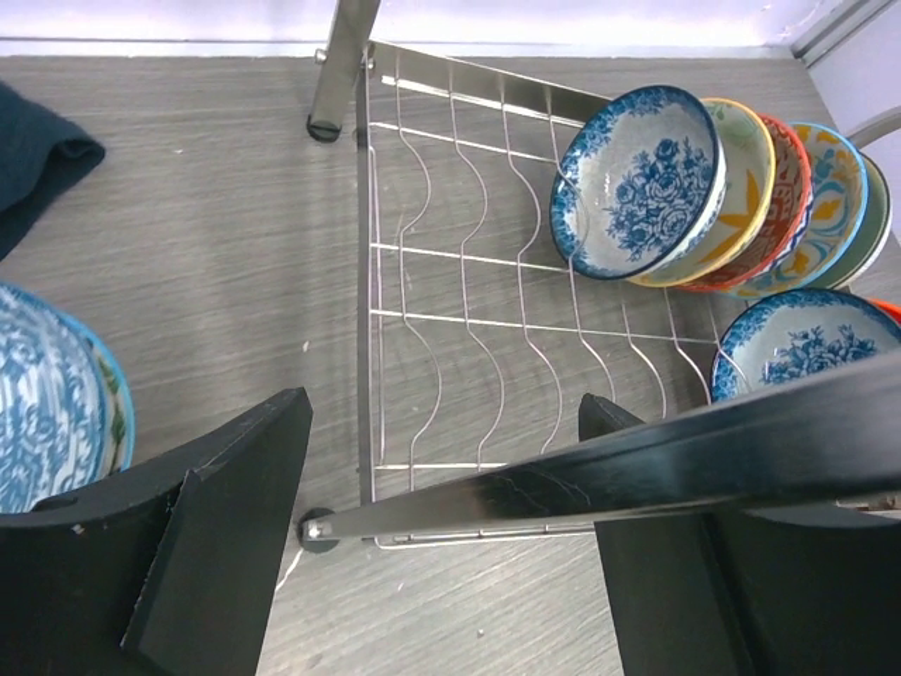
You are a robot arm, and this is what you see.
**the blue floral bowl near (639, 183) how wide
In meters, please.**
0.114

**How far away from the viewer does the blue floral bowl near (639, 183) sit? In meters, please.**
0.358

